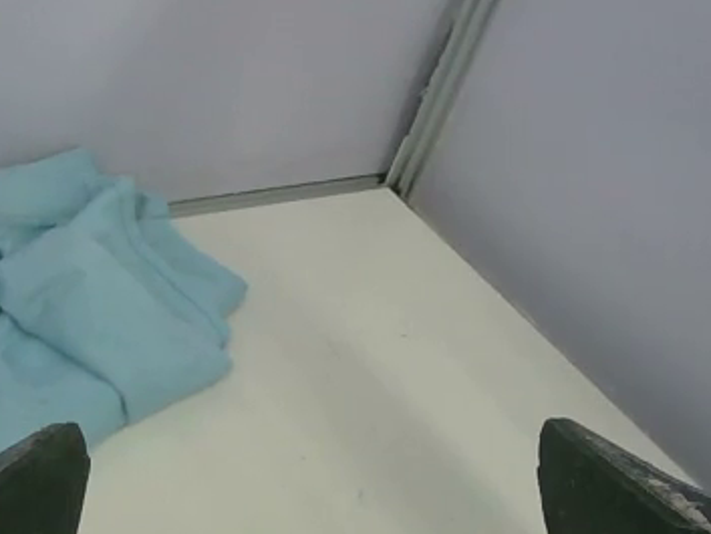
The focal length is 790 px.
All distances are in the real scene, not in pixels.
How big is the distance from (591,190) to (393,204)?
10.04 inches

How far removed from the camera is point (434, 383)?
2.630 feet

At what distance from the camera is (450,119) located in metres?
1.068

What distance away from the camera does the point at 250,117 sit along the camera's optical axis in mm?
920

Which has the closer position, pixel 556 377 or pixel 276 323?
pixel 276 323

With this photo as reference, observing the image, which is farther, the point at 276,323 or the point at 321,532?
the point at 276,323

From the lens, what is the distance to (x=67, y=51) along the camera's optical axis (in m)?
0.720

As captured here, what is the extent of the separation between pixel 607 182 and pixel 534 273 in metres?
0.152

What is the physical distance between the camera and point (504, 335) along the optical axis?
2.976 ft

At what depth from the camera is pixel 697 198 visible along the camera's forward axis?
83.7 centimetres

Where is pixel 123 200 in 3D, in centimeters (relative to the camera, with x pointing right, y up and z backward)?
(-21.6, 6.1, -72.8)

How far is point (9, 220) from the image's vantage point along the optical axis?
694 millimetres

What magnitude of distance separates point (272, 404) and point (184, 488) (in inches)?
5.09

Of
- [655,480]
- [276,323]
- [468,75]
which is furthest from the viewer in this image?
[468,75]

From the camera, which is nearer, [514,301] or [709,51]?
[709,51]

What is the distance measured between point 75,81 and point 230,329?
0.276 metres

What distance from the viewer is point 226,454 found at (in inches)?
25.32

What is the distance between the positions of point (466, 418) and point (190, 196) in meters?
0.419

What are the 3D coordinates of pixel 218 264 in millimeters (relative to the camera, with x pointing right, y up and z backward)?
(-135, 1, -772)

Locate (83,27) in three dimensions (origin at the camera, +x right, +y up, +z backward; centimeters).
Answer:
(-24.6, 21.5, -71.5)

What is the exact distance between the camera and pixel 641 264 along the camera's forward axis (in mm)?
898

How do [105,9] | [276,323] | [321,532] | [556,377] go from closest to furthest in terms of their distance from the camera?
[321,532] < [105,9] < [276,323] < [556,377]

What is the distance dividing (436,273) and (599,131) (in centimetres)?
24.3
